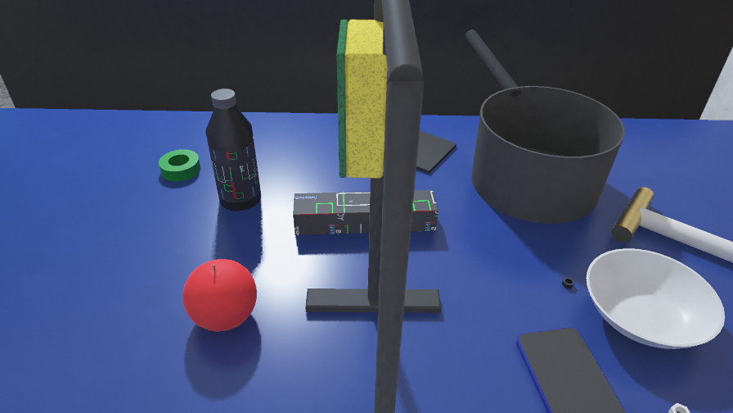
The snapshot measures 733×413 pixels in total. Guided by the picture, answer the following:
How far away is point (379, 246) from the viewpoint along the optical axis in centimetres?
58.9

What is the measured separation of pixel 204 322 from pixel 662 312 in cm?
53.0

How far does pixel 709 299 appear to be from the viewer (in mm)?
625

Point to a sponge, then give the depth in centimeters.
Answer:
(361, 98), 40.3 centimeters

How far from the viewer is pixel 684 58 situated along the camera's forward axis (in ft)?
3.975

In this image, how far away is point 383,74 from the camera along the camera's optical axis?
39.1 cm

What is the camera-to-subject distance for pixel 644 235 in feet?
2.489

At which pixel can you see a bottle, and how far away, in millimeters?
[232, 153], 726 millimeters

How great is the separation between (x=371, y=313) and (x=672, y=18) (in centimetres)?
97.6

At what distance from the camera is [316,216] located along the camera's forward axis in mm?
729

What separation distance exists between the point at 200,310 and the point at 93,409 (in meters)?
0.138

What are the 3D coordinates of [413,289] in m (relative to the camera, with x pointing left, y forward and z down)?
(-0.057, 0.659, 0.101)

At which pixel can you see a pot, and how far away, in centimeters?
(544, 131), 89.5 centimeters

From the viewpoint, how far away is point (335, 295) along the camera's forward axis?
2.133ft

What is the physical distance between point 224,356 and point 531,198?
451 mm

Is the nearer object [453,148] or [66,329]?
[66,329]

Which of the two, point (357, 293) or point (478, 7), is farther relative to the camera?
point (478, 7)

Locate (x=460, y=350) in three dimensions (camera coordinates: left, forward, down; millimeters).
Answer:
(-105, 606, 160)

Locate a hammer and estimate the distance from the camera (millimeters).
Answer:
(666, 227), 743 millimeters

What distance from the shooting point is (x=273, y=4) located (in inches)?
45.01

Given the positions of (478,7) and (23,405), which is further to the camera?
(478,7)
